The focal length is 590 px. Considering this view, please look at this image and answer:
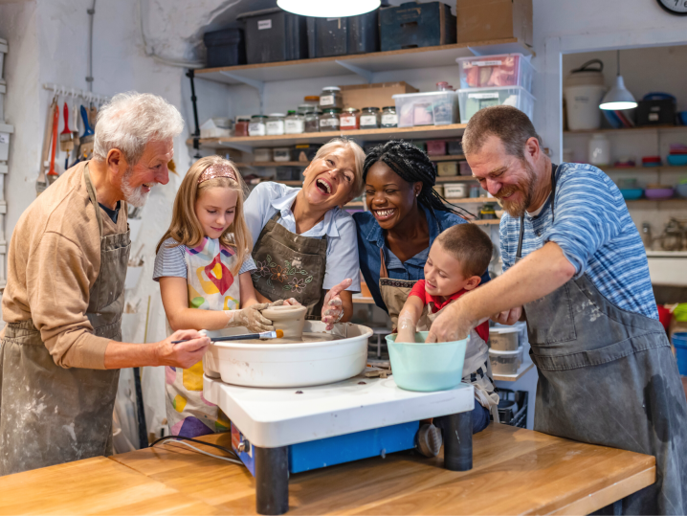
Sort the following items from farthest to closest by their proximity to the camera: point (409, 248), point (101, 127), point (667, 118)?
1. point (667, 118)
2. point (409, 248)
3. point (101, 127)

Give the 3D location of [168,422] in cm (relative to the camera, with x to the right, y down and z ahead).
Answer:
(-58, 55, 197)

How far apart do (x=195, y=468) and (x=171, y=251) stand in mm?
714

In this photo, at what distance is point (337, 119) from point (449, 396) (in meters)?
2.82

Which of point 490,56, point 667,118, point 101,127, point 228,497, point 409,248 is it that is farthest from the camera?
point 667,118

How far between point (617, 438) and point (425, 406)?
0.62m

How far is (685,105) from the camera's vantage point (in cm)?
598

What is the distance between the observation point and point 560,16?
3672 millimetres

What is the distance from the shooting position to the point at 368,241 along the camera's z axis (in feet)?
7.40

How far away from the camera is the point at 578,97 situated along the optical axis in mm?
5973

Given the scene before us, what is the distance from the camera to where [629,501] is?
60.4 inches

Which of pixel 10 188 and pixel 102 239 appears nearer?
pixel 102 239

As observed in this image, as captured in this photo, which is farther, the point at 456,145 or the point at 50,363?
the point at 456,145

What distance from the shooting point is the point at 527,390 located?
12.7 feet

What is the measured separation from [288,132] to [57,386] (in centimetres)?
260

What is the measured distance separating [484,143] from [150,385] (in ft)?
11.1

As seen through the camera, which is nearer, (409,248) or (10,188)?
(409,248)

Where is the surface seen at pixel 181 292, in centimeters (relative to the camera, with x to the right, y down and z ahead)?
(-52, 11, 189)

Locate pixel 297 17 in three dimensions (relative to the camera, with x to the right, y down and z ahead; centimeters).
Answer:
(-31, -159, 391)

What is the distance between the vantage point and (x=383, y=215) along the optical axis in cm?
212

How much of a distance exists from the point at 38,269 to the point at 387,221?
3.69ft

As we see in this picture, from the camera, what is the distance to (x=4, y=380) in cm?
181

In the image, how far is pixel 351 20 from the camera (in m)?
3.72
